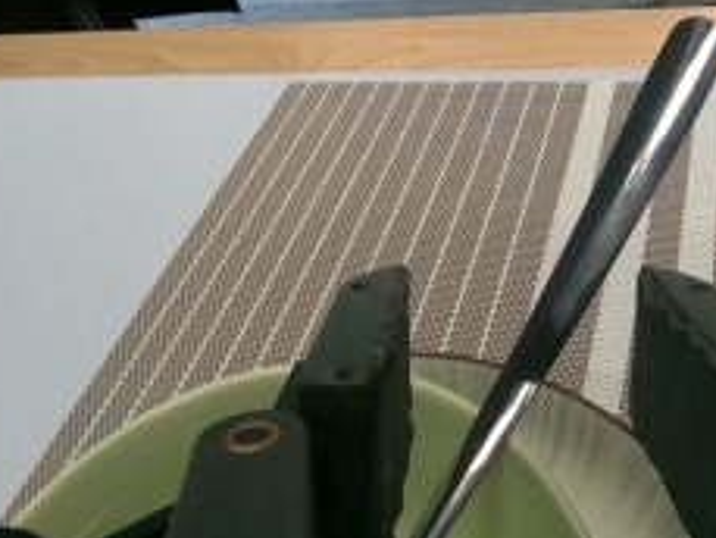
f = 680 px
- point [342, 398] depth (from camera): 0.076 m.
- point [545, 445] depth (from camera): 0.161 m.
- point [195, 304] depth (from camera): 0.273 m.
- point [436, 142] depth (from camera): 0.292 m.
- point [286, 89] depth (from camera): 0.355 m.
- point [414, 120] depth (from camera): 0.306 m.
